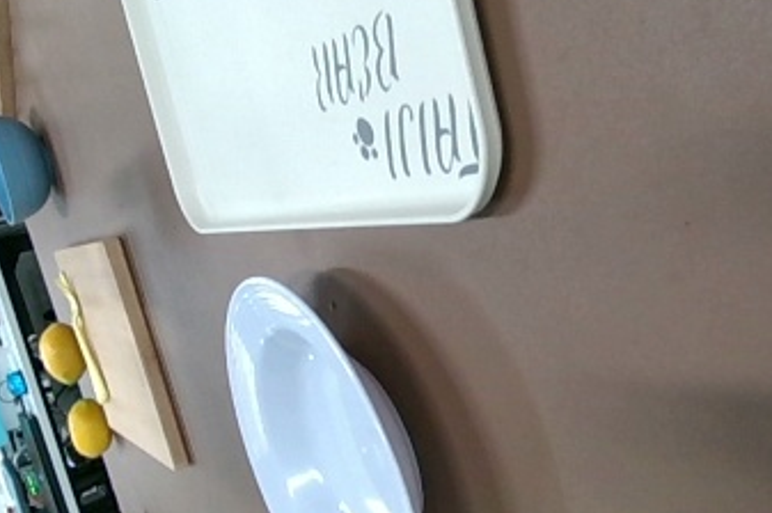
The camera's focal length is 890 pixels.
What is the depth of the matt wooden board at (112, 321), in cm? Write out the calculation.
Actual span ≈ 23.7 cm
Opposite edges: (87, 246), (158, 459)
Span in pixels = √((158 − 87)² + (459 − 246)²) = 225 px
Depth = focal length × actual span / span in pixels = 890 × 23.7 / 225 = 93.7 cm
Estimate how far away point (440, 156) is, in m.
0.35
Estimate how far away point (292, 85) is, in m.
0.44
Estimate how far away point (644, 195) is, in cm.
26.9
